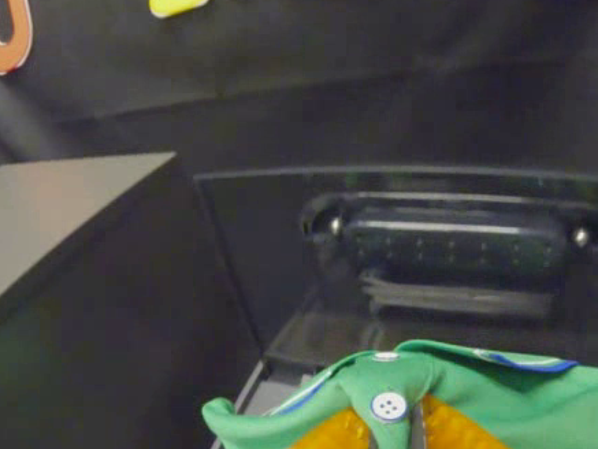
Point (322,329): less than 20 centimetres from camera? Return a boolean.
False

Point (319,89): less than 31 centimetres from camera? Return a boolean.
False

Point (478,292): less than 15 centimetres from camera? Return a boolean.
False

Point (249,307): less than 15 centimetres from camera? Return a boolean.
False

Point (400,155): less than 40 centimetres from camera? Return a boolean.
False

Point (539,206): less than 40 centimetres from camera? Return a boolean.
True

